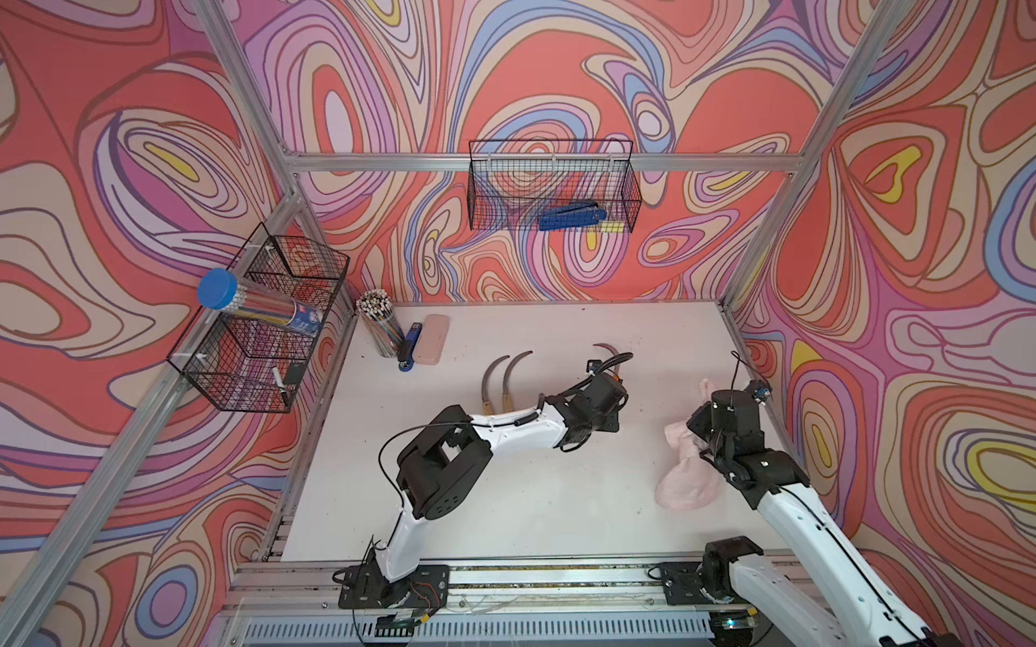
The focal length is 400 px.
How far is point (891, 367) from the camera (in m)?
0.70
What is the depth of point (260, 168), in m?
0.85
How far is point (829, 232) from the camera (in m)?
0.85
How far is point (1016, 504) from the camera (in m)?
0.53
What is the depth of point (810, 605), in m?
0.53
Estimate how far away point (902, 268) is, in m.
0.69
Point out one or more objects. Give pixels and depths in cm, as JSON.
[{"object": "yellow item in basket", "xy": [607, 226], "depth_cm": 86.0}, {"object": "clear tube blue cap", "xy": [218, 288], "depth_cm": 63.5}, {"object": "cup of pencils", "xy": [375, 307], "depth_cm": 96.6}, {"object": "blue stapler", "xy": [405, 346], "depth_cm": 107.5}, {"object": "blue tool in basket", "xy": [591, 213], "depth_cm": 87.5}, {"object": "pink case", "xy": [430, 349], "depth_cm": 108.7}]
